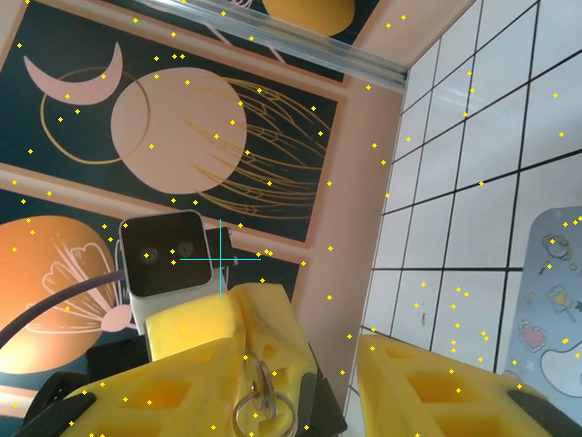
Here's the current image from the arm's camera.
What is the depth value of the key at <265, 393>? Approx. 10.8 centimetres.
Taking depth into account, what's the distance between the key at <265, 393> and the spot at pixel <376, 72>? Approx. 76.9 centimetres.
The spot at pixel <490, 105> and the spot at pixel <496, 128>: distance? Approx. 3.9 centimetres.
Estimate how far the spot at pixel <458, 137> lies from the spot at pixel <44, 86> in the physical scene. Approx. 70.2 centimetres.
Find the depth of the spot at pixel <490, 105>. Approx. 42.5 centimetres.
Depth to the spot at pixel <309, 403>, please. Approx. 12.4 centimetres.
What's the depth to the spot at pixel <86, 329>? Approx. 61.0 centimetres.
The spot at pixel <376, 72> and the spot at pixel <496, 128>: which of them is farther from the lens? The spot at pixel <376, 72>.
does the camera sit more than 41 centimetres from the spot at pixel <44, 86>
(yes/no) Yes.
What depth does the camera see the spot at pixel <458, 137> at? Approx. 47.4 centimetres.
